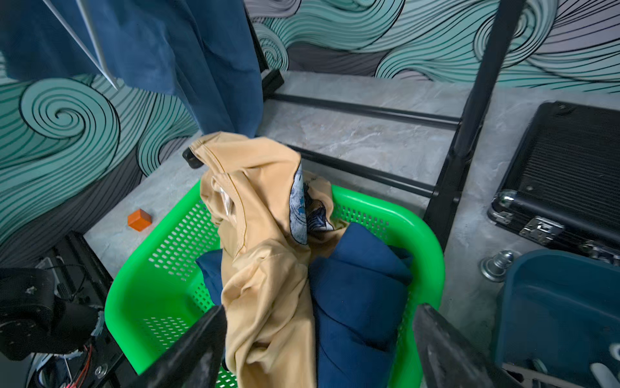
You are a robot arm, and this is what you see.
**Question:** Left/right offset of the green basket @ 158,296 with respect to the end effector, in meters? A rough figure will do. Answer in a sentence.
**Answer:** The arm's lateral step to align the jaws with the green basket @ 158,296 is 0.24 m left.

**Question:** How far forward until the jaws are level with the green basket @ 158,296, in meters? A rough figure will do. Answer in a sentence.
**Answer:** Along where the gripper points, the separation between its tips and the green basket @ 158,296 is 0.16 m.

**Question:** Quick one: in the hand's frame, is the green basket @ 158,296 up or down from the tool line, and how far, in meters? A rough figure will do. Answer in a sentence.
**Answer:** The TCP, moving up or down in gripper coordinates to center on the green basket @ 158,296, needs to go 0.19 m down.

